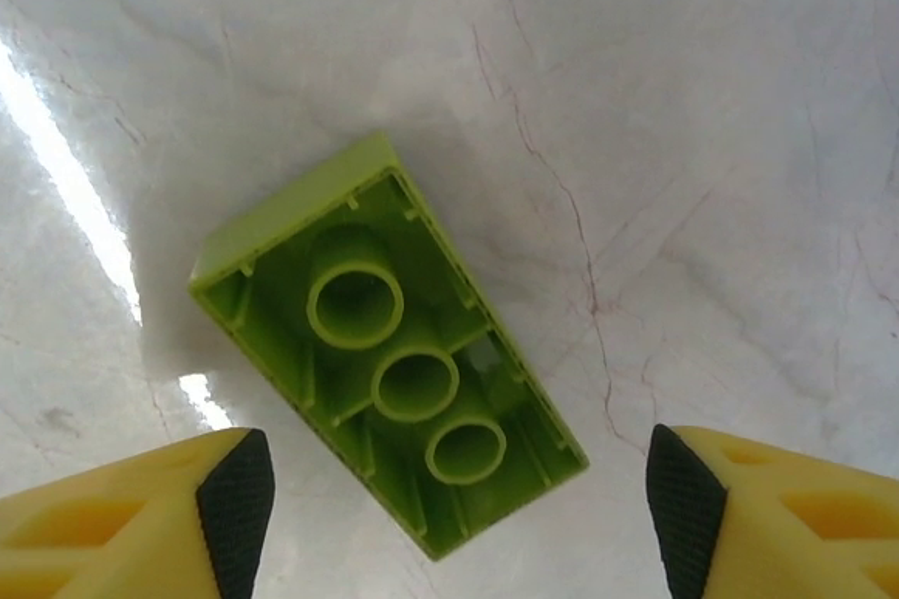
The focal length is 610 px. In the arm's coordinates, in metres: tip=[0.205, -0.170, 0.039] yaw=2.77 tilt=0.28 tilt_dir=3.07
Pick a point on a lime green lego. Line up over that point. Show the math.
Lime green lego: pixel (393, 352)
Going straight down, the gripper lands at: (452, 444)
Offset right in the picture ≈ -0.009 m
Offset up in the picture ≈ 0.019 m
Picture right, in the arm's axes = (cos(yaw), sin(yaw)) = (cos(2.77), sin(2.77)) = (-0.932, 0.363)
Picture up, in the arm's axes = (-sin(yaw), cos(yaw)) = (-0.363, -0.932)
Move = offset right · picture right + offset up · picture up = -0.009 · (-0.932, 0.363) + 0.019 · (-0.363, -0.932) = (0.001, -0.021) m
Target = tip + move = (0.205, -0.170) + (0.001, -0.021) = (0.206, -0.191) m
Distance to move = √(0.001² + (-0.021)²) = 0.021 m
Lined up already (within 0.02 m)? 0.021 ≥ 0.02, so no
